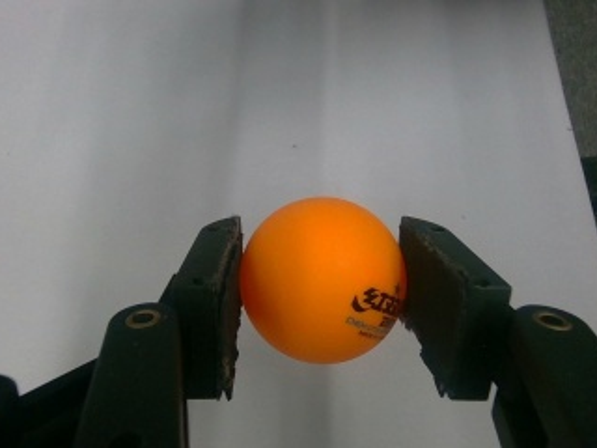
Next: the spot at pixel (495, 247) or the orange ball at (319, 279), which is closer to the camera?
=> orange ball at (319, 279)
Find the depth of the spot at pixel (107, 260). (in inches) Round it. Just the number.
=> 7
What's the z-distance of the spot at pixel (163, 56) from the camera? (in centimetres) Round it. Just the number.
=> 20
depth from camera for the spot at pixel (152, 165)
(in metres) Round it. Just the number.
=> 0.18
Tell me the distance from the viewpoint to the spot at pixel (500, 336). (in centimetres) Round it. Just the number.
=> 7
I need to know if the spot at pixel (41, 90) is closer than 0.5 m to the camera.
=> yes
